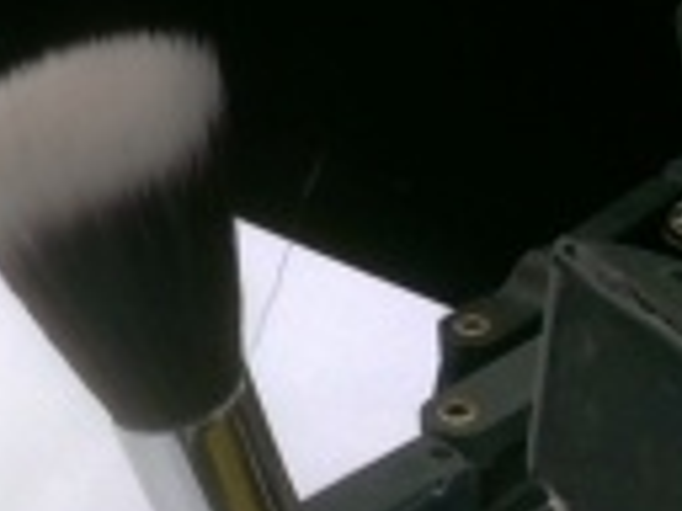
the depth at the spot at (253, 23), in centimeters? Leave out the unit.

121.6

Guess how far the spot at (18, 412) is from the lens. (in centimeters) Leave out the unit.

40.1

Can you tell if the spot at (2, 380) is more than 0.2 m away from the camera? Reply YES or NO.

YES.

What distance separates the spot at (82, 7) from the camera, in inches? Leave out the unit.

52.0

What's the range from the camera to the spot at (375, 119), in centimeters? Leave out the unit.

118.7

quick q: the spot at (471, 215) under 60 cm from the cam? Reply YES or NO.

NO.

